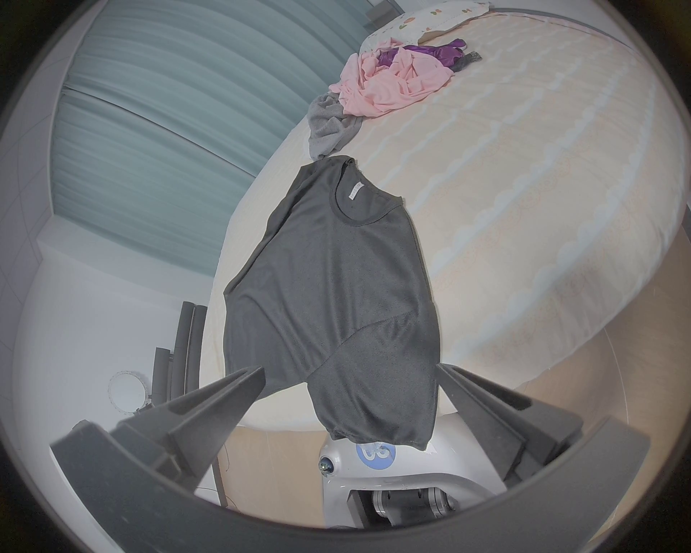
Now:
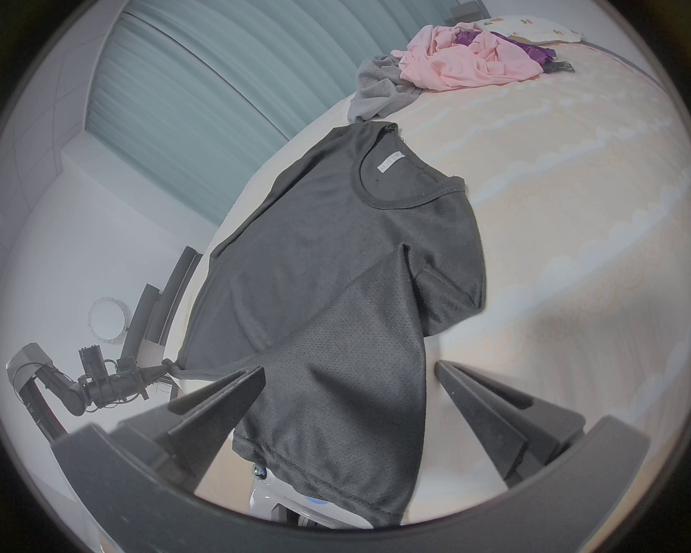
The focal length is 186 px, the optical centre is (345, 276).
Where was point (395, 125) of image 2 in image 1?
[352, 159]
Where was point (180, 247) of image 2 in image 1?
[179, 304]
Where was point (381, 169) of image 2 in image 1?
[351, 197]
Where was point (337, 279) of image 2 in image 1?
[346, 275]
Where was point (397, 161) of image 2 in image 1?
[360, 189]
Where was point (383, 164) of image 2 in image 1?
[351, 193]
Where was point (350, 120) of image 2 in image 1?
[313, 158]
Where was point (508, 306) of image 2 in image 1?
[436, 258]
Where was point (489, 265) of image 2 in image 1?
[423, 241]
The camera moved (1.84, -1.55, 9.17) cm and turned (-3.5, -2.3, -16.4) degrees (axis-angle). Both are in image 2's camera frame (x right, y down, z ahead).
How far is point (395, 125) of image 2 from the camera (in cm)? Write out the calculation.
In image 1: (352, 159)
Lens distortion: too large to triangulate
Estimated depth ~ 20.6 cm
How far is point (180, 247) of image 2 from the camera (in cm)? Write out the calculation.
In image 1: (179, 304)
Lens distortion: too large to triangulate
Estimated depth ~ 177.2 cm
